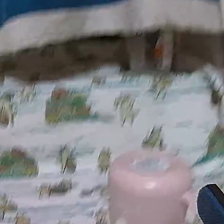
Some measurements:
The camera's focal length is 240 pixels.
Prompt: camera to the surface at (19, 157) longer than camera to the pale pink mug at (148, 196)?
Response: Yes

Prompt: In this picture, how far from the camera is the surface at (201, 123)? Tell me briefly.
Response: 44.2 centimetres from the camera.

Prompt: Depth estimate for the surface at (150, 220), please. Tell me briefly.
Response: Around 19.7 centimetres.

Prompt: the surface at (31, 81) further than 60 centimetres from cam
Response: No

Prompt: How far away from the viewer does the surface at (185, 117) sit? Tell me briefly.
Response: I'd estimate 43.3 centimetres.

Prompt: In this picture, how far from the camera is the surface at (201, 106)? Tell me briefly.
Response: Depth: 44.0 centimetres.

